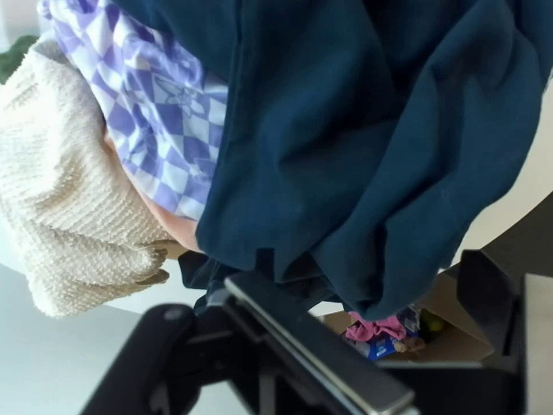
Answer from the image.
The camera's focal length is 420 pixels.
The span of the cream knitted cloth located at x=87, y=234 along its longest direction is 6.5in.
